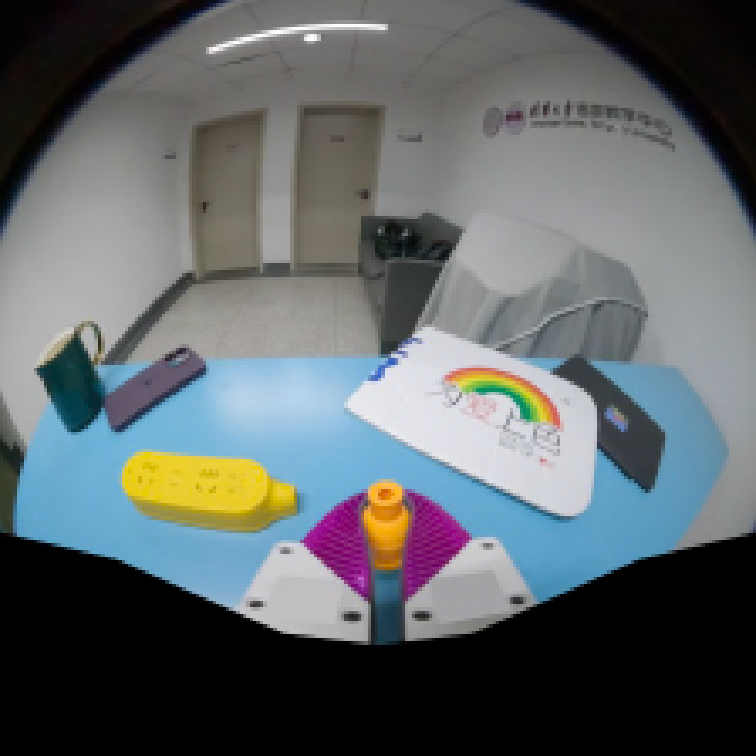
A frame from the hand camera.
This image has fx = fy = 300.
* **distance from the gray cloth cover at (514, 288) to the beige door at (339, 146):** 302.6 centimeters.
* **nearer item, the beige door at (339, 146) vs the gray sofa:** The gray sofa.
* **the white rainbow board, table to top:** 2.1 centimeters.
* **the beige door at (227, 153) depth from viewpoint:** 223.1 centimeters.
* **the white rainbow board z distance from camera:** 29.2 centimeters.
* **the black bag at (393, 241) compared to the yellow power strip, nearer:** The yellow power strip.
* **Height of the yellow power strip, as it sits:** 3.3 centimeters.
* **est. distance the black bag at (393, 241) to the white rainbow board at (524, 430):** 241.8 centimeters.
